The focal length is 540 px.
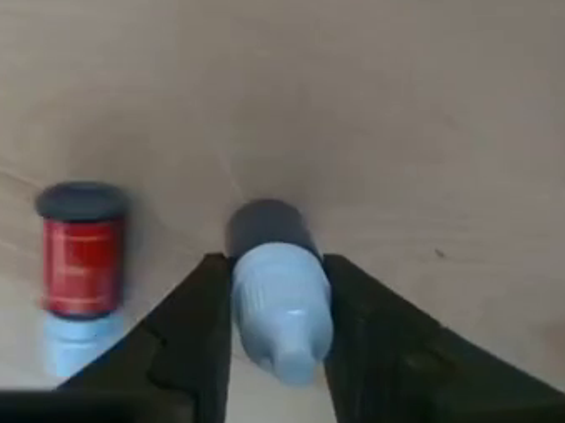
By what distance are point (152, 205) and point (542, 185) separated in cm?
8.9

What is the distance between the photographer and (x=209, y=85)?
110mm

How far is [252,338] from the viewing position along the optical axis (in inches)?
3.40

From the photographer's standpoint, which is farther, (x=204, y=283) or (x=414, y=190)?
(x=414, y=190)

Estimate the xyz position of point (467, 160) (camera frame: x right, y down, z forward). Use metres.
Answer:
(0.041, -0.012, 0.125)

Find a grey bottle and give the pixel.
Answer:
(275, 292)

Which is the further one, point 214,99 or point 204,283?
point 214,99

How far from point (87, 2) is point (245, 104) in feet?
0.123

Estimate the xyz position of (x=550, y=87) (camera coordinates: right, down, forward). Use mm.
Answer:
(58, -27, 121)

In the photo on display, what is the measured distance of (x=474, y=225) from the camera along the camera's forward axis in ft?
0.432

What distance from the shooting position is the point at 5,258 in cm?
11.9

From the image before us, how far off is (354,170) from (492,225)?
3.7 cm

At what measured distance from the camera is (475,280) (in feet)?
0.452

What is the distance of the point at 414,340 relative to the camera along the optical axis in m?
0.069

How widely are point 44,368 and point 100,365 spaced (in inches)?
3.32

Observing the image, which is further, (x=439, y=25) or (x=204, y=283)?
(x=439, y=25)

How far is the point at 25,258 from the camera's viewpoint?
11.9 centimetres

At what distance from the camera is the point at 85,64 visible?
0.345ft
